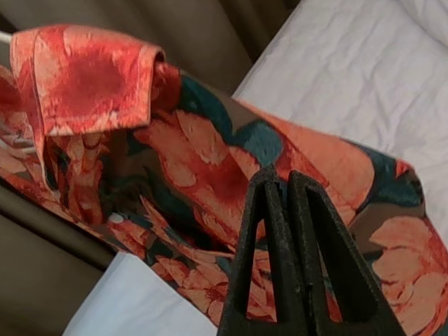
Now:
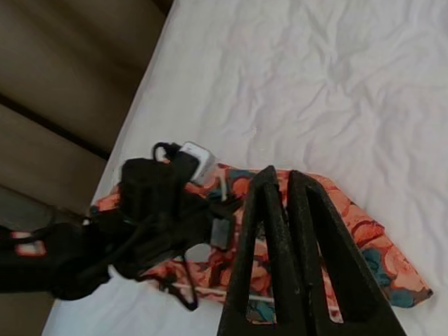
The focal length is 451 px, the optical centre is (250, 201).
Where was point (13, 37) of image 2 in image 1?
hidden
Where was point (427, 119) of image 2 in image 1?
out of view
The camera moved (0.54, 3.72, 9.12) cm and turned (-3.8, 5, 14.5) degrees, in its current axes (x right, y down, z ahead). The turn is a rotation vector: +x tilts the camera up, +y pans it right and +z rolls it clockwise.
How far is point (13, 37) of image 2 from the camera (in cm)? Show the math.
Match in image 1: hidden, so can't triangulate
Estimated depth ≈ 119.3 cm
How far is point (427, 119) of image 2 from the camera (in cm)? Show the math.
Match in image 1: out of view, so can't triangulate
Estimated depth ≈ 76.2 cm
